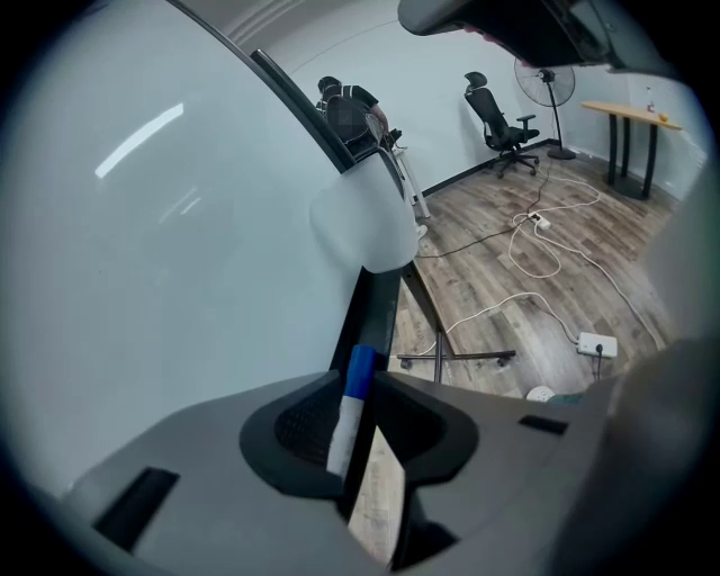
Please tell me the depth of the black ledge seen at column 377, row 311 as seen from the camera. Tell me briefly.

The black ledge seen at column 377, row 311 sits about 0.158 metres away.

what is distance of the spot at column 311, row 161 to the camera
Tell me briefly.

0.162 metres, roughly.

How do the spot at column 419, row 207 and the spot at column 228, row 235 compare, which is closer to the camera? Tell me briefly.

The nearer one is the spot at column 228, row 235.

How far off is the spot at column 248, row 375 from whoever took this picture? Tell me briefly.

0.082 metres, roughly.

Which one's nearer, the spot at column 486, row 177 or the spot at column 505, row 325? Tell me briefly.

It looks like the spot at column 505, row 325 is nearer.

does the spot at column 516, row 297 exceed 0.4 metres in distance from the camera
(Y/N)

Y

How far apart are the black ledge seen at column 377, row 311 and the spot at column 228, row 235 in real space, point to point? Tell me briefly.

The distance is about 0.132 metres.

